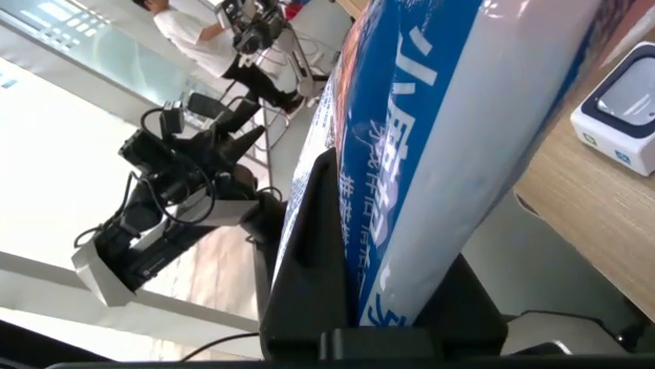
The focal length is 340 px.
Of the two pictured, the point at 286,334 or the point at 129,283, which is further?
the point at 129,283

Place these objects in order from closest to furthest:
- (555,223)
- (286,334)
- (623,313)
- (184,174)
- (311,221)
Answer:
(286,334) < (311,221) < (555,223) < (184,174) < (623,313)

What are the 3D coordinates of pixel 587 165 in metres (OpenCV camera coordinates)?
(0.334, -0.025, 0.438)

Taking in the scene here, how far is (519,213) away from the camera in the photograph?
1.228m

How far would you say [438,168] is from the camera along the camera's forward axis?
5.5cm

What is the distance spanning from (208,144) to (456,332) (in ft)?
1.802

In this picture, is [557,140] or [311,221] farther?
[557,140]

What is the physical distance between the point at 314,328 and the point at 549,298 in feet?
4.003

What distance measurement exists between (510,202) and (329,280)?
4.513ft

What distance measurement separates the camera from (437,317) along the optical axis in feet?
0.229

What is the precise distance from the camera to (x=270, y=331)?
0.220 ft

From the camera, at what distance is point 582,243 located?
0.402m

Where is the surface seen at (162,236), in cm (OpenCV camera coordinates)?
(-26.5, 8.3, 55.2)

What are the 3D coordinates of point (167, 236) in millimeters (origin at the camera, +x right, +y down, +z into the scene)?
(-258, 83, 551)

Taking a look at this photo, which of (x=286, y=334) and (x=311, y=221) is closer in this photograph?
(x=286, y=334)

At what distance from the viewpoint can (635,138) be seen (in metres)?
0.357

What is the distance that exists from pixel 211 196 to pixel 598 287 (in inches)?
41.56

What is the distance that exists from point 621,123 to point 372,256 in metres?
0.445

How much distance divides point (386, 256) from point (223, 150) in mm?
550

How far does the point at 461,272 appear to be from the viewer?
0.257 feet

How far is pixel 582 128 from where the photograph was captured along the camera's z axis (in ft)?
1.352

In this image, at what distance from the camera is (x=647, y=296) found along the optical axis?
1.114ft

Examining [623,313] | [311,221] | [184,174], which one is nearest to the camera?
[311,221]
